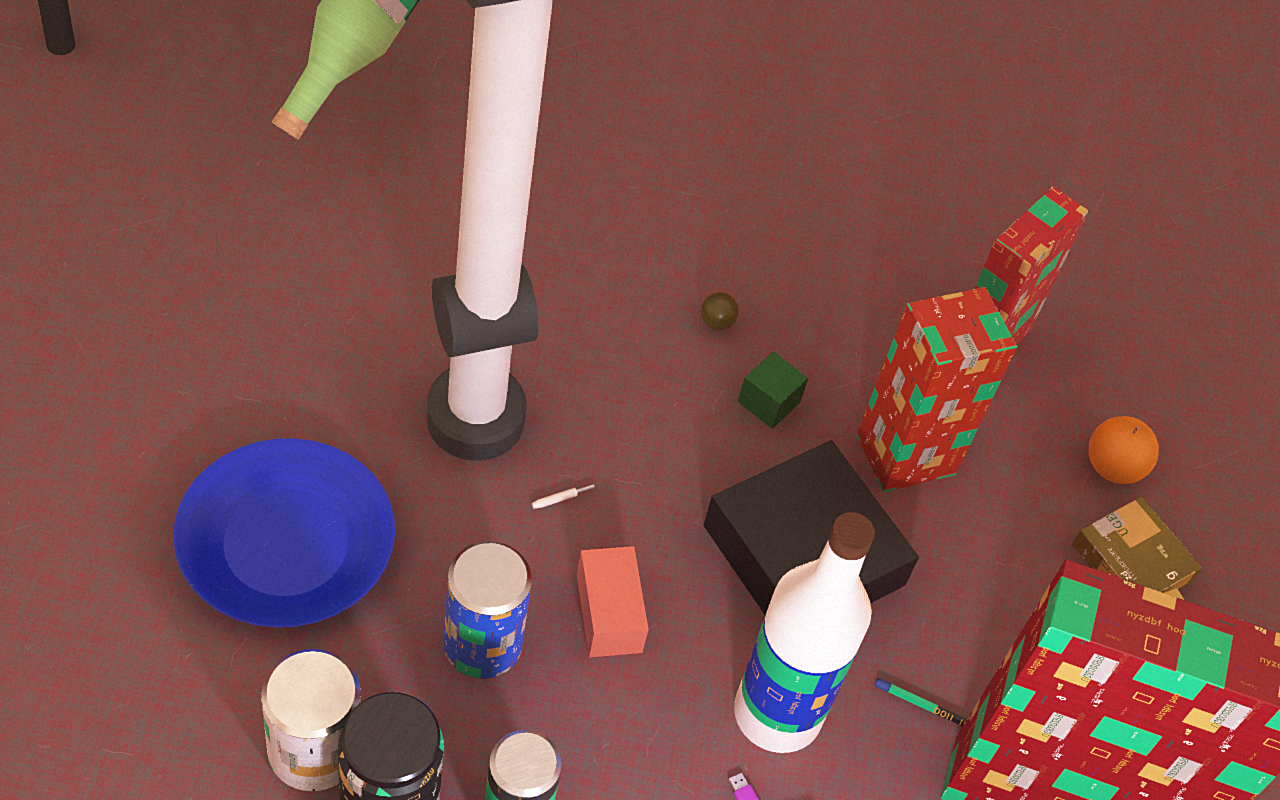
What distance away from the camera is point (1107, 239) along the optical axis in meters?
1.937

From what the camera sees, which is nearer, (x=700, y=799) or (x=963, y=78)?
(x=700, y=799)

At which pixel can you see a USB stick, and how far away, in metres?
(742, 788), 1.543 metres

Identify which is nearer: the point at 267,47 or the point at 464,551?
the point at 464,551

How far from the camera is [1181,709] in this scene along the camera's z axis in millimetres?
1343

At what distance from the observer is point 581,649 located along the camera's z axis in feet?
5.271

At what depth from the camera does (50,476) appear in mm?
1639

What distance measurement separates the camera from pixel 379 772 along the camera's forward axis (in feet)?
4.547

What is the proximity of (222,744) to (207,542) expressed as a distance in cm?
18.2

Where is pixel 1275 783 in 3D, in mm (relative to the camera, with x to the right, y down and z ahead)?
(540, 326, 1613)

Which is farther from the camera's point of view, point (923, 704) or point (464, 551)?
point (923, 704)

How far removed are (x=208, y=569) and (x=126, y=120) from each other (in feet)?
1.715

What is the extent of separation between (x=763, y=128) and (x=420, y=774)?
85.0 centimetres

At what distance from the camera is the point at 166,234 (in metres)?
1.800

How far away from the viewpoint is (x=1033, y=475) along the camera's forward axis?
1762 mm

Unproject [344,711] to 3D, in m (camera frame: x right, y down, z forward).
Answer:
(-0.223, 0.235, 1.431)

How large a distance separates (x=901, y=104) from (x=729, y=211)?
0.251m

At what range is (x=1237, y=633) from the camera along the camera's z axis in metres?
1.331

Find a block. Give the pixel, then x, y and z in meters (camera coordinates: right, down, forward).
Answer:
[612, 601], at (-0.023, 0.168, 1.587)
